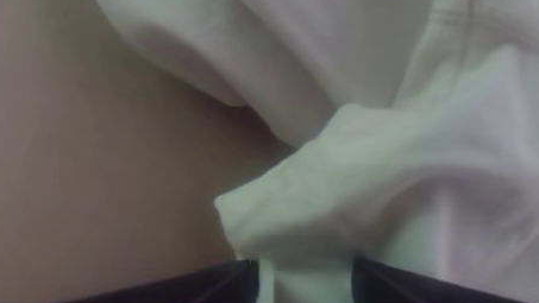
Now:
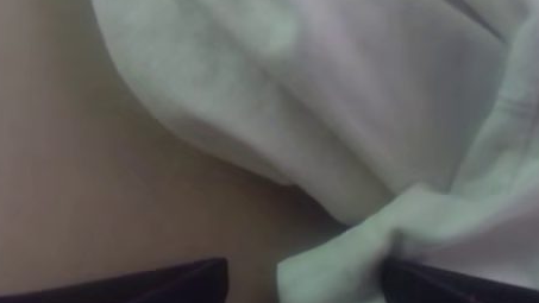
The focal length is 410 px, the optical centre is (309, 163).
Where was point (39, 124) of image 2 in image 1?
[20, 46]
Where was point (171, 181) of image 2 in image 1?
[131, 100]
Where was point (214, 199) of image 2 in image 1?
[169, 119]
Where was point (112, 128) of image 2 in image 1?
[84, 53]
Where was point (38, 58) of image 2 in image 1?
out of view
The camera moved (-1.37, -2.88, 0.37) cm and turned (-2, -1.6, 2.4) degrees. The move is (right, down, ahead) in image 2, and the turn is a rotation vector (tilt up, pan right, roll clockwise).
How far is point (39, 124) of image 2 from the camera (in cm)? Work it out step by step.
Same point in image 1: (20, 46)
Lens distortion: too large to triangulate
Depth ≈ 11.4 cm
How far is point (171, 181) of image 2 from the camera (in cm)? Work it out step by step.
Same point in image 1: (131, 100)
Lens distortion: too large to triangulate
Depth ≈ 12.6 cm
